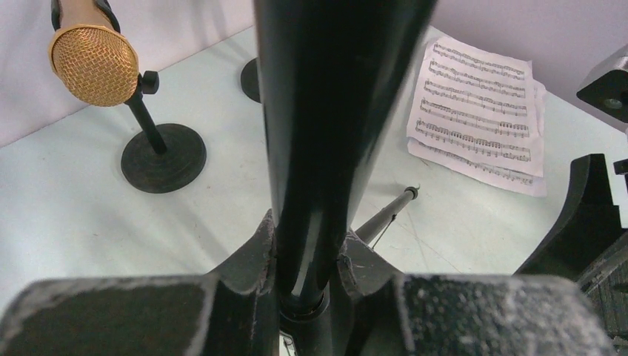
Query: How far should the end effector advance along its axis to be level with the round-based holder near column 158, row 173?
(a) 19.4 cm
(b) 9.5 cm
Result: (a)
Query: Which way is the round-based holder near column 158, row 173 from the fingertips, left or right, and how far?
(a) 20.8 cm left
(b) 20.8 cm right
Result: (a)
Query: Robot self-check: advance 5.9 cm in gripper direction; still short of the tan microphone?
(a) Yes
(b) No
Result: (a)
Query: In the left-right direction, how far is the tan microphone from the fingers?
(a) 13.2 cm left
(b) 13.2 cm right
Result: (a)
